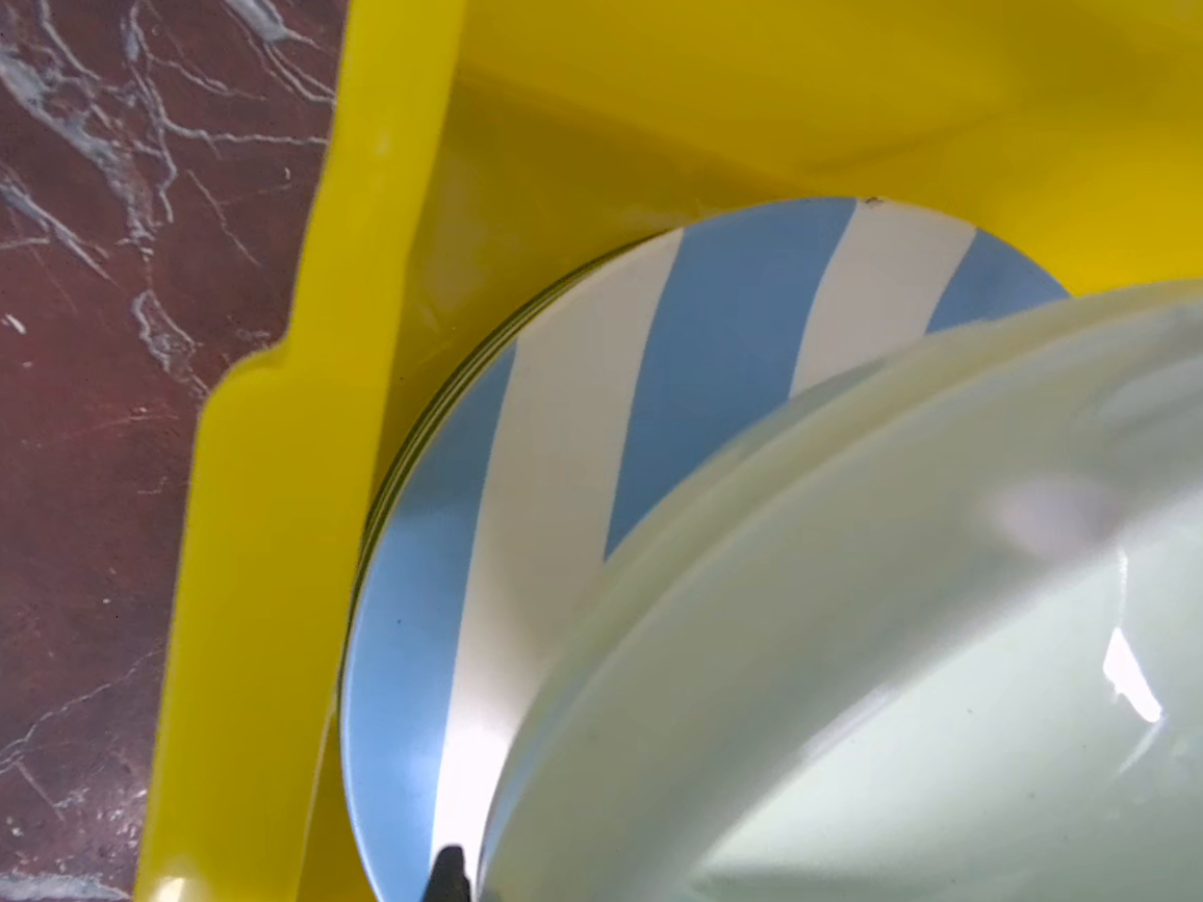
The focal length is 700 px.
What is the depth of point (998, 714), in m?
0.13
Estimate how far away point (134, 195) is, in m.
0.16
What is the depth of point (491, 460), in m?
0.14
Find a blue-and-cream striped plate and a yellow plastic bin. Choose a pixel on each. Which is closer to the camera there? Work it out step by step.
Blue-and-cream striped plate: at (757, 302), depth: about 14.3 cm
Yellow plastic bin: at (1048, 84), depth: about 11.1 cm
Comparison: 11.1 < 14.3
Closer to the camera: yellow plastic bin
